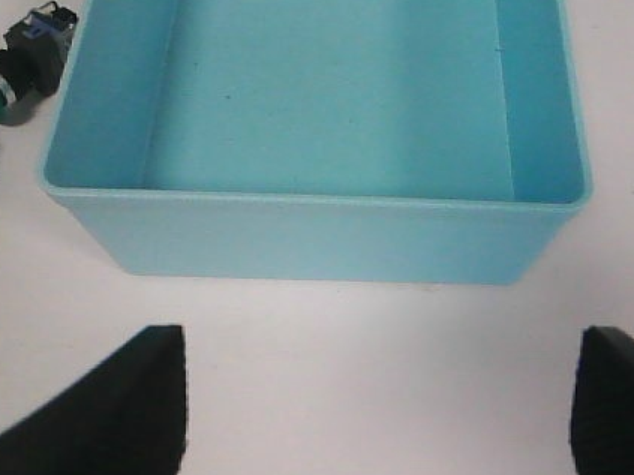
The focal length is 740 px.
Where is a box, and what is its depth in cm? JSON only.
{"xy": [319, 84], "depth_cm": 46.4}
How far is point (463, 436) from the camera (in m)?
0.37
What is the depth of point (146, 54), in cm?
43.3
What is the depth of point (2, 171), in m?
0.43
